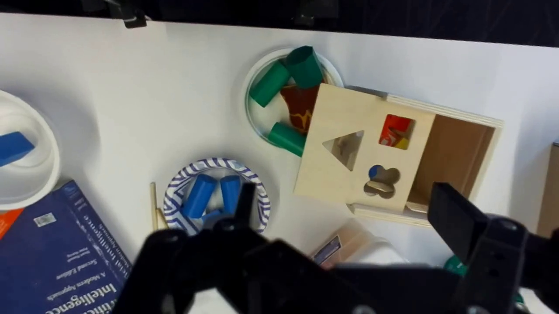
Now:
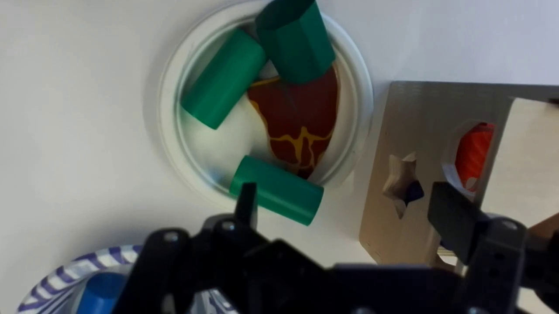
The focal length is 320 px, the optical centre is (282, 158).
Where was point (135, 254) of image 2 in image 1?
[223, 161]
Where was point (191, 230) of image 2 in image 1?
[247, 158]
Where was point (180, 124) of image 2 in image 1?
[247, 104]
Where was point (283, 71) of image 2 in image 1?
[297, 82]
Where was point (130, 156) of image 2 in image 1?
[222, 118]
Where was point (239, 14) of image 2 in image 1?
[279, 54]
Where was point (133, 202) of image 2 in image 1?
[221, 140]
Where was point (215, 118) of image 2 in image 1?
[264, 102]
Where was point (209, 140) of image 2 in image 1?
[260, 112]
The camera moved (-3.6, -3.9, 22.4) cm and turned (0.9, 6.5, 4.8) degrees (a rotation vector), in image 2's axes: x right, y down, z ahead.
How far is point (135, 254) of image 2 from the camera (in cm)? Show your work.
Match in image 1: (223, 161)
Lens distortion: small
With the camera's turn undone = (223, 161) rotated by (-0.9, -6.5, -4.8) degrees = (185, 173)
Shift in y = 173 - 254 = -81 px
Pixels from centre = 173 - 158 = 15 px
Depth = (focal length × move down - pixels from centre × move ahead) / shift = (320 × (-3.9) - 15 × 22.4) / (-81) = (-1248 - 336) / (-81) = -1584 / (-81) = 19.6 cm
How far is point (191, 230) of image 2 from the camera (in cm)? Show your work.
Match in image 1: (247, 158)
Lens distortion: small
With the camera's turn undone = (247, 158) rotated by (-0.9, -6.5, -4.8) degrees = (210, 168)
Shift in y = 168 - 230 = -62 px
Pixels from centre = 168 - 158 = 10 px
Depth = (focal length × move down - pixels from centre × move ahead) / shift = (320 × (-3.9) - 10 × 22.4) / (-62) = (-1248 - 224) / (-62) = -1472 / (-62) = 23.7 cm
